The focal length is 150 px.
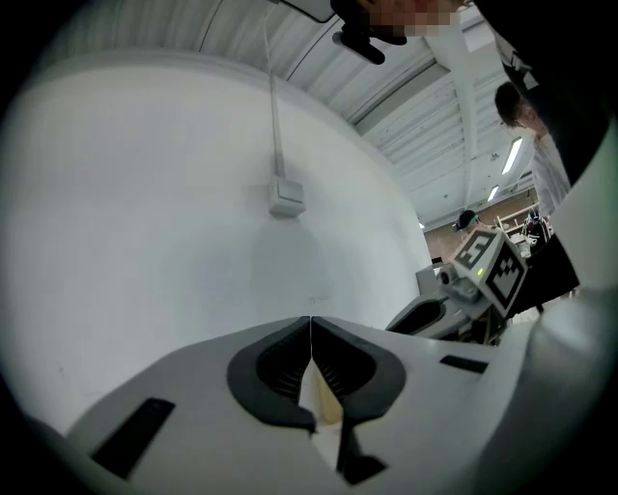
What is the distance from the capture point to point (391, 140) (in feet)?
4.122

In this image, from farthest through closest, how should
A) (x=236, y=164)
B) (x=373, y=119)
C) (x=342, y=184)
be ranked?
(x=373, y=119), (x=342, y=184), (x=236, y=164)

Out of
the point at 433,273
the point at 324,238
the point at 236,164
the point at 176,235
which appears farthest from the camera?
the point at 433,273

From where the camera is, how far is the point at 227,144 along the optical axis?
29.7cm

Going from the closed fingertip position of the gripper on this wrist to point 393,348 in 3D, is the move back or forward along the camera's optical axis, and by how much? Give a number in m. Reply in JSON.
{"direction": "back", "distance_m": 0.054}

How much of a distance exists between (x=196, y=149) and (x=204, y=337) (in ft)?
1.253

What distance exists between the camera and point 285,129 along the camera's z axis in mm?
455

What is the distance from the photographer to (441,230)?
3.082 m

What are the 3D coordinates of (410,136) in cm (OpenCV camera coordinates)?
(111.2, -120.1, 117.8)

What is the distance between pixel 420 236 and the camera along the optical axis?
1.392m

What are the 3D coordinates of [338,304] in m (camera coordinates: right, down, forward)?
(0.078, 0.155, 0.370)

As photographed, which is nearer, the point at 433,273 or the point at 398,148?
the point at 433,273

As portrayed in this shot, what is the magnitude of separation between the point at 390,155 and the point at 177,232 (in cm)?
202.6

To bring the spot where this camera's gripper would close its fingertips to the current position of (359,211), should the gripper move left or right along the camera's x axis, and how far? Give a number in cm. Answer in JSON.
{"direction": "right", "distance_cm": 20.7}

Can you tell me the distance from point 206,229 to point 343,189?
1.660 feet

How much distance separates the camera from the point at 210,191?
249 mm

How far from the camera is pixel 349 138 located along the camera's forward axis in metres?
0.874

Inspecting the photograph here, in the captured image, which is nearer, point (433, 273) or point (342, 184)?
point (342, 184)

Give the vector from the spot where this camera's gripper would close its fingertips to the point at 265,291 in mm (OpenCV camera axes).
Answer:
(-93, 34, 157)

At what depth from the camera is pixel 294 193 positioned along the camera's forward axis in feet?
1.075

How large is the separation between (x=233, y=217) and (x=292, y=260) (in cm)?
15.5

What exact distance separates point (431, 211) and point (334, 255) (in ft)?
11.679

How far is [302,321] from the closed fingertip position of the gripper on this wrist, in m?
0.019

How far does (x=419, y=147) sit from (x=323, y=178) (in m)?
1.755

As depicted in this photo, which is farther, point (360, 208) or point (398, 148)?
point (398, 148)

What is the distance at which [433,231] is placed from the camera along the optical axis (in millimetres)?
3236

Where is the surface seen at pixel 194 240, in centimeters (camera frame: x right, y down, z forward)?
(-19.7, -1.0, 21.3)
